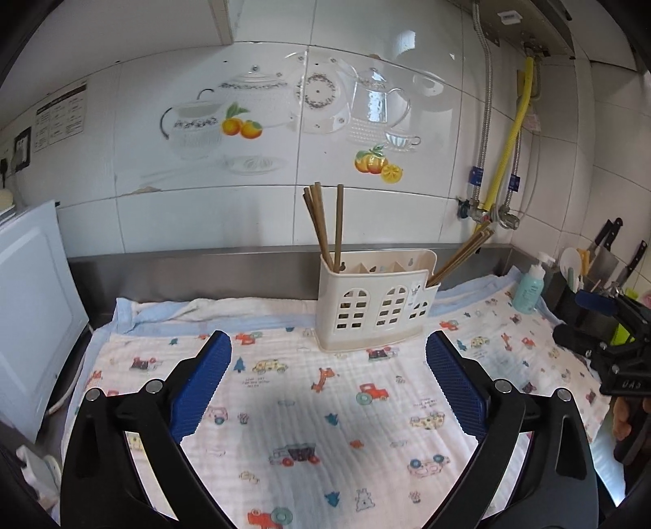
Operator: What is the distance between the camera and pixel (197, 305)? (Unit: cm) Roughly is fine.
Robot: Looks like 39 cm.
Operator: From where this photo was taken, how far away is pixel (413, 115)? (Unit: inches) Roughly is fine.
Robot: 16 in.
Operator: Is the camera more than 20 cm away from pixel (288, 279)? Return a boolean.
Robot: True
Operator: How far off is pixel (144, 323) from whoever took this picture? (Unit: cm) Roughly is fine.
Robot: Somewhere near 35 cm.
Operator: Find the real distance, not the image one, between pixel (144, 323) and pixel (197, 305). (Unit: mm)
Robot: Straight line: 116 mm.
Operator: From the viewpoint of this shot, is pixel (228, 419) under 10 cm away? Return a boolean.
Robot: False
